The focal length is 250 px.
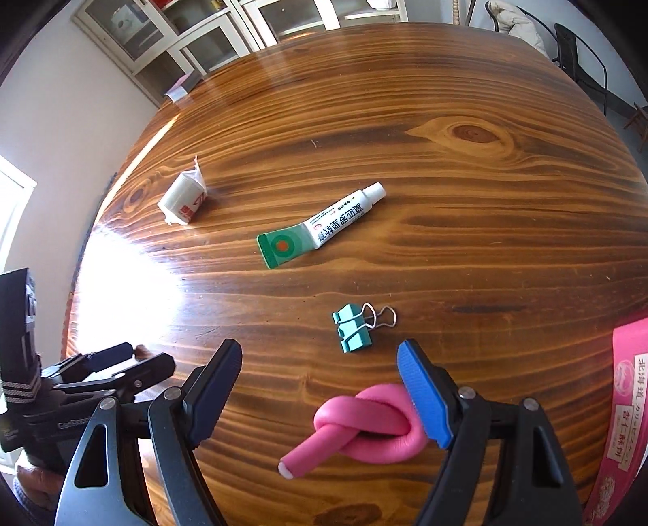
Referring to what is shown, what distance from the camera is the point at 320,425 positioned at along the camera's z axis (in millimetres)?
113

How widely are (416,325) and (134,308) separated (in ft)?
0.895

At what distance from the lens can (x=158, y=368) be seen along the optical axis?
0.451 ft

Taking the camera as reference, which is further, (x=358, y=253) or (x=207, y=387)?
(x=358, y=253)

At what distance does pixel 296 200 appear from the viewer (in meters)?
0.191

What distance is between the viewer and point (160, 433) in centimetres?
5.1

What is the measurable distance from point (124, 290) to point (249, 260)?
0.630 feet

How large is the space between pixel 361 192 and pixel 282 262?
0.231 feet

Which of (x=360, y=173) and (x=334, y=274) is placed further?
(x=360, y=173)

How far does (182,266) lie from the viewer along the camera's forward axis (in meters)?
0.208

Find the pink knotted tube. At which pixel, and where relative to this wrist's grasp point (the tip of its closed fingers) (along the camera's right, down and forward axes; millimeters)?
(364, 425), offset (22, 38, -21)

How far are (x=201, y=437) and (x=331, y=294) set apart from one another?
11.3cm

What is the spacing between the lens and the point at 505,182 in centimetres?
14.2

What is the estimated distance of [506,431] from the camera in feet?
0.182

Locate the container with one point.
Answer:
[623, 404]

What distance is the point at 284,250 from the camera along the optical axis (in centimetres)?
16.3

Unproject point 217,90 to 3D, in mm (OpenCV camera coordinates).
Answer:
(-194, -356, 348)

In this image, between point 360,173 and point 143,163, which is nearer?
point 360,173

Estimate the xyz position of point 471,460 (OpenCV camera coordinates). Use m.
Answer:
(0.040, 0.049, 0.043)
